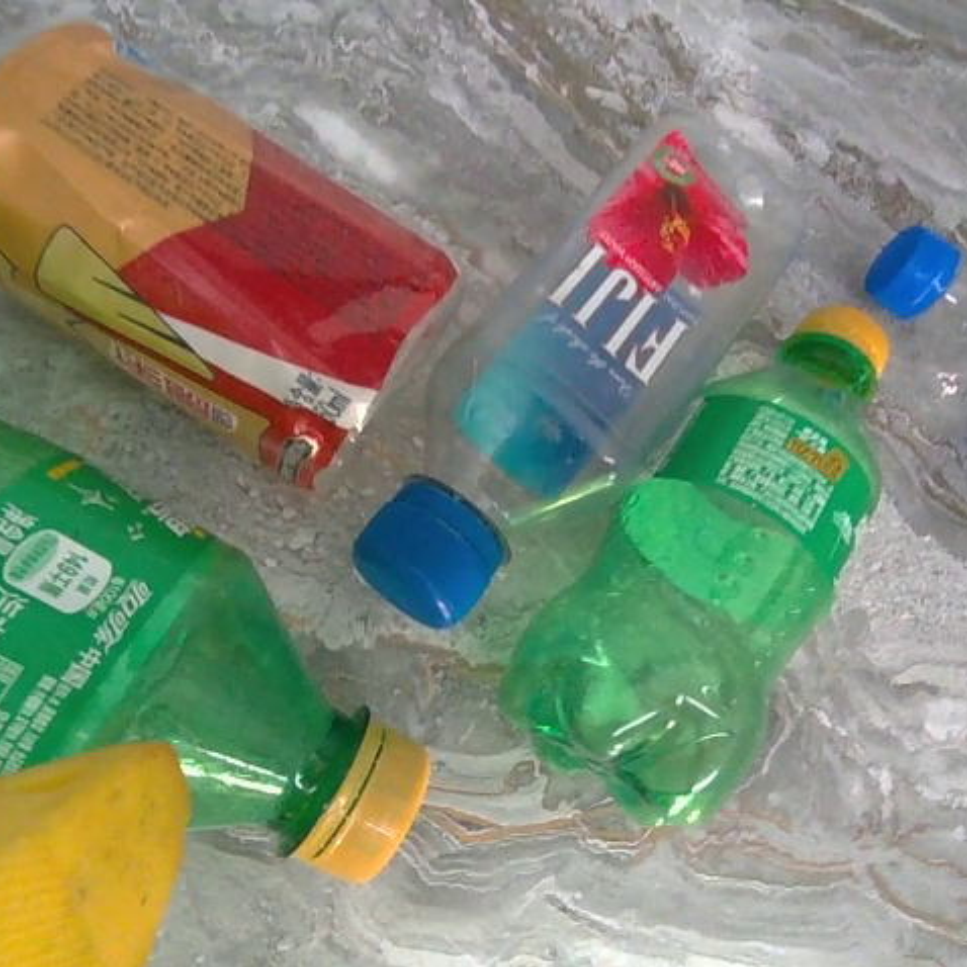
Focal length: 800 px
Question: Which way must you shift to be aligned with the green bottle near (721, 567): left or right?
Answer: Pretty sure it's right.

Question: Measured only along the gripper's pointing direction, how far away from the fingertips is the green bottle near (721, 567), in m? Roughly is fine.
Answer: That'd be 0.09 metres.

